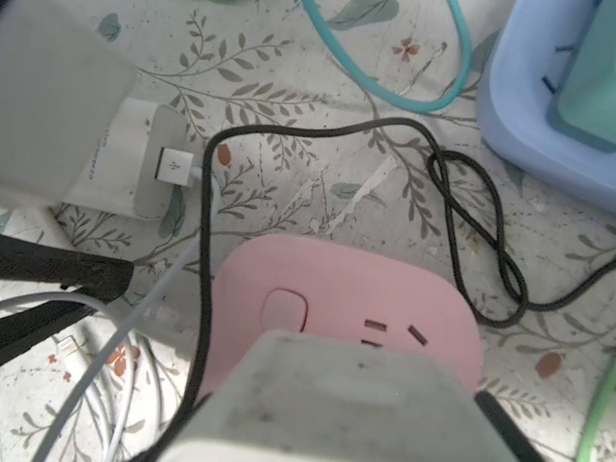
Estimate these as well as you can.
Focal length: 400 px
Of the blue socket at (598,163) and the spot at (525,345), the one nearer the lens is the blue socket at (598,163).
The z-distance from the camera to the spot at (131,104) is 16.5 cm.
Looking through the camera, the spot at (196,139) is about 18.6 cm away.
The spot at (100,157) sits 16.6 cm from the camera.
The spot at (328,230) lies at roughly 17.2 cm from the camera.
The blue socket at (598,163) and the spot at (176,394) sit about 18.5 cm from each other.
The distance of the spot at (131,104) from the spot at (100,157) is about 2.3 cm.
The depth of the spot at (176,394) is 18.4 cm.
